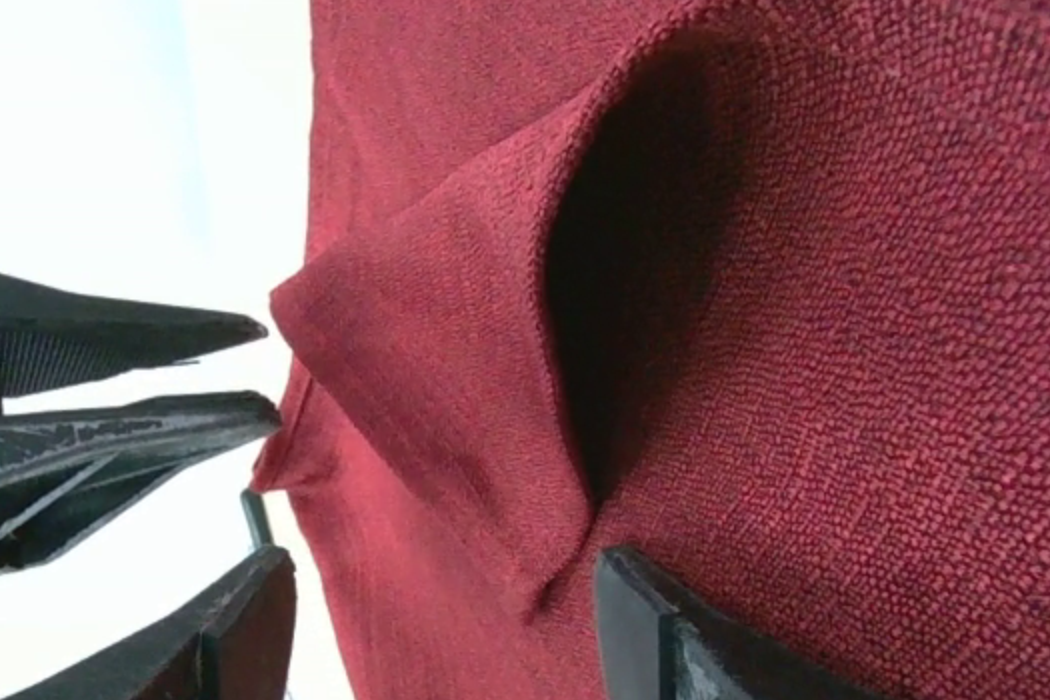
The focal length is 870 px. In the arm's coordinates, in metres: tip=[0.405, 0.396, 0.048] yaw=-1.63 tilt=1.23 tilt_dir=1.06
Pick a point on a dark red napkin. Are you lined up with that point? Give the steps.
Dark red napkin: pixel (789, 289)
Spot straight below the gripper: (562, 537)
Error right in the picture ≈ 0.040 m
Error up in the picture ≈ 0.055 m
Picture right, in the arm's axes = (cos(yaw), sin(yaw)) = (cos(-1.63), sin(-1.63)) = (-0.059, -0.998)
Picture up, in the arm's axes = (-sin(yaw), cos(yaw)) = (0.998, -0.059)
Move = error right × picture right + error up × picture up = 0.040 × (-0.059, -0.998) + 0.055 × (0.998, -0.059) = (0.053, -0.043) m
Goal = tip + move = (0.405, 0.396) + (0.053, -0.043) = (0.458, 0.353) m
Length of the move = √(0.053² + (-0.043)²) = 0.068 m
Lined up (within 0.02 m)? 0.068 ≥ 0.02, so no
